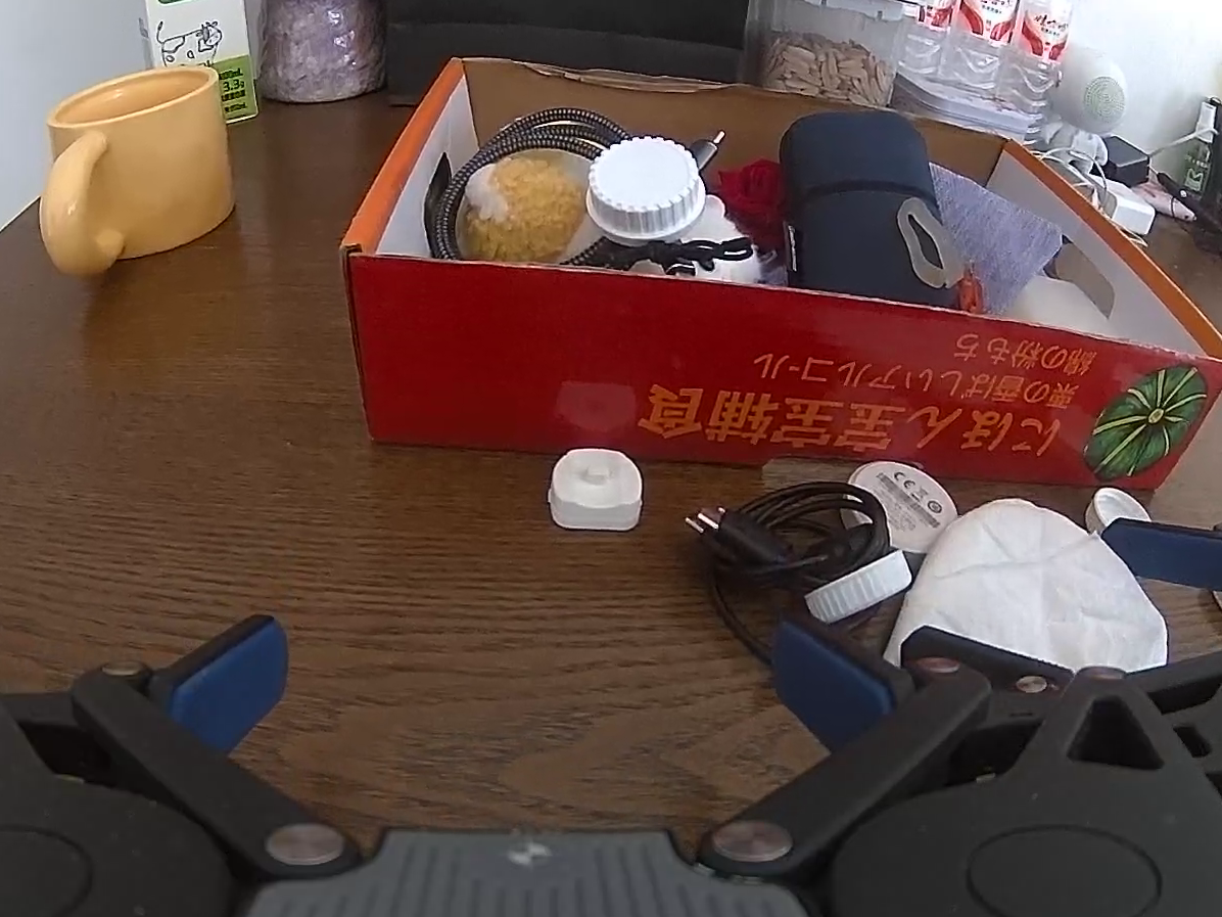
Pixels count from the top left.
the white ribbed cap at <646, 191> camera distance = 24 centimeters.
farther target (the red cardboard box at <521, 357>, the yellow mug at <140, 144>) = The yellow mug.
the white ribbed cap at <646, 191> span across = 4 centimeters.
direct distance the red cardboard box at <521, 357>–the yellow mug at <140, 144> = 23 centimeters.
